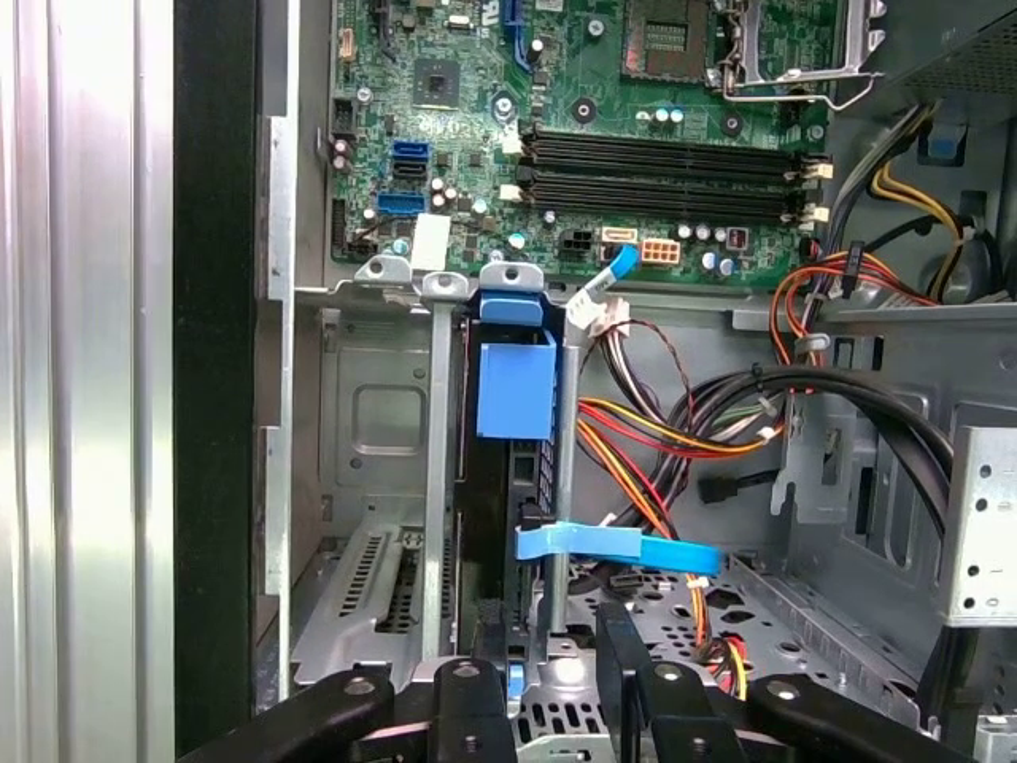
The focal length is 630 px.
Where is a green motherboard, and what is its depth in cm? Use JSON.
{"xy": [447, 80], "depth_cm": 29.5}
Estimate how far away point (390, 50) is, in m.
0.285
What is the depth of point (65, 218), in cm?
30.6
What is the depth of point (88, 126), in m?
0.304
